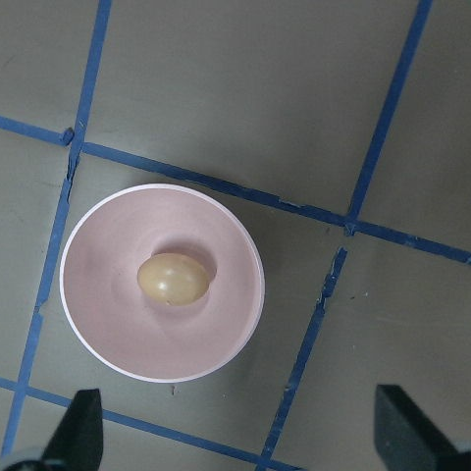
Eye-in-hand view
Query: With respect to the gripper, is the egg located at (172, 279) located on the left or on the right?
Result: left
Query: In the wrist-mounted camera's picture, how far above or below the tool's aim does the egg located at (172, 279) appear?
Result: 5 mm up
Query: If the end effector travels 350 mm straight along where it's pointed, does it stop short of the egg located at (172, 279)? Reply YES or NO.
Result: NO
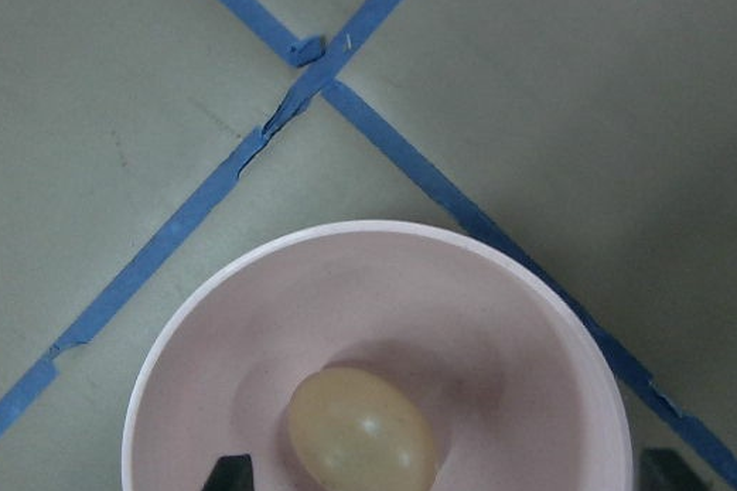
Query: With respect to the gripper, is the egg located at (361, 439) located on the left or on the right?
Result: left
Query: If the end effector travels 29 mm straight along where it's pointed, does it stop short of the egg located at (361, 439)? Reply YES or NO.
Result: YES
